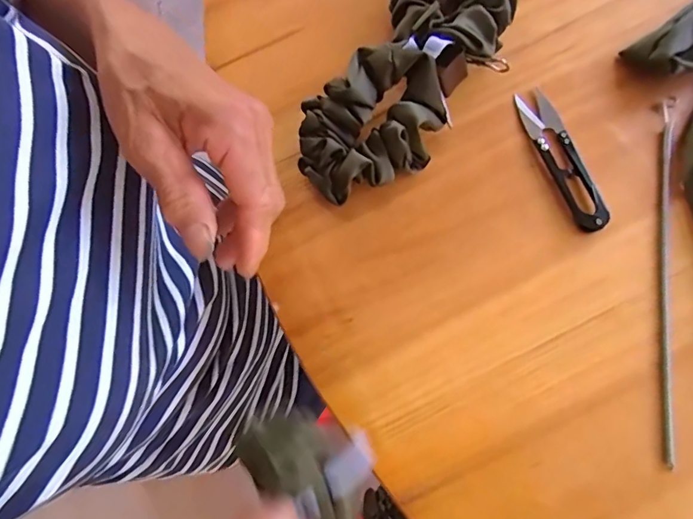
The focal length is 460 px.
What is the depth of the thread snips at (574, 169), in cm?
29.8
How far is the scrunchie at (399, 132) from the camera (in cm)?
28.9
